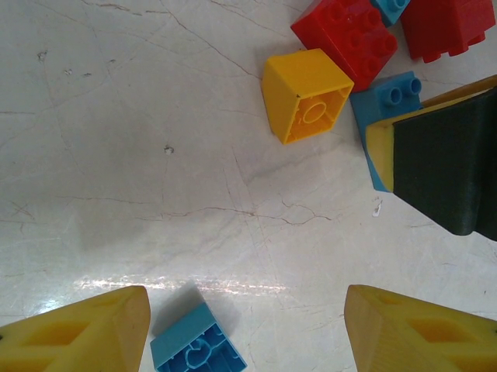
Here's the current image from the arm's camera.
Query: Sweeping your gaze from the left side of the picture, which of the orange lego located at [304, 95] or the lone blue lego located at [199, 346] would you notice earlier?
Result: The lone blue lego.
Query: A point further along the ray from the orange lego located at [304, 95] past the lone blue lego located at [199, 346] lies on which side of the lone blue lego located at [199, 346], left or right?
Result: Left.
